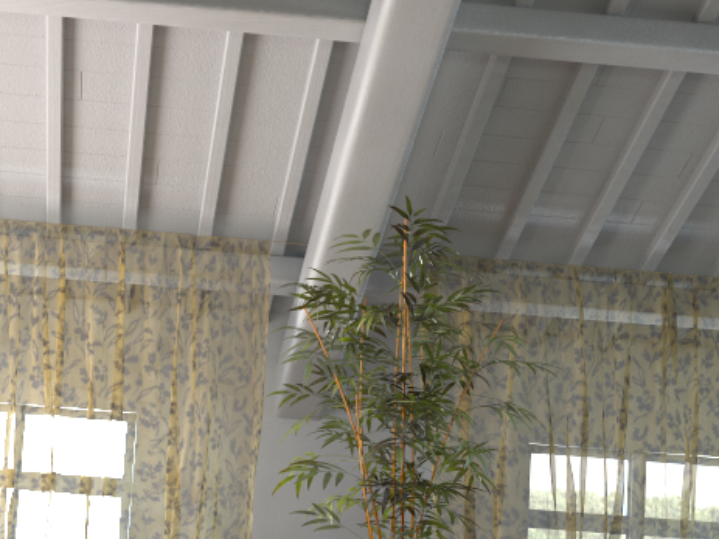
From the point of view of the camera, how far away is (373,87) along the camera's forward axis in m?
6.17

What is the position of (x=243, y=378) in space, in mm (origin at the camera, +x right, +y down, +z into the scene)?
(-1199, 1120, 14155)

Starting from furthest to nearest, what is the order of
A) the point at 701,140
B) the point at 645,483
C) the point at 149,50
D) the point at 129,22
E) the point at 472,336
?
1. the point at 472,336
2. the point at 645,483
3. the point at 701,140
4. the point at 149,50
5. the point at 129,22

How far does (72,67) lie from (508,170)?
7.81 ft

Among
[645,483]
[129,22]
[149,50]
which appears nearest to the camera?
[129,22]

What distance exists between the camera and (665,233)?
7939 mm

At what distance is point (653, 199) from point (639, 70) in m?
1.02

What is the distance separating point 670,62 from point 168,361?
874 cm

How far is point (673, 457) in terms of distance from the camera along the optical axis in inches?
512

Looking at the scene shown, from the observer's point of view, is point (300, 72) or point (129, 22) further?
point (300, 72)

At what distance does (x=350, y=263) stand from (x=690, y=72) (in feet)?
6.19

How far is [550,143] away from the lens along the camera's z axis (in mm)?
7296

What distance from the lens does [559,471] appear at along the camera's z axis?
13262mm

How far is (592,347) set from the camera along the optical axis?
515 inches

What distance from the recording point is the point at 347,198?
677cm

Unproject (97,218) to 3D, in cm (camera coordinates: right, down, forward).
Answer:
(-148, -29, 772)

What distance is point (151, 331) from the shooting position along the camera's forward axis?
14.5 m

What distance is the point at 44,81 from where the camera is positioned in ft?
22.4

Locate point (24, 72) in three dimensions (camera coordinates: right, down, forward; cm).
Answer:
(-166, -98, 678)

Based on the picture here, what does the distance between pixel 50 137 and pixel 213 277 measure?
7.03 meters

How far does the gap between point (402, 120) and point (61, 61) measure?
1696mm

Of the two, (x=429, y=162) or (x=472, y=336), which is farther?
(x=472, y=336)

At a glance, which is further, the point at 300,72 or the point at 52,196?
the point at 52,196
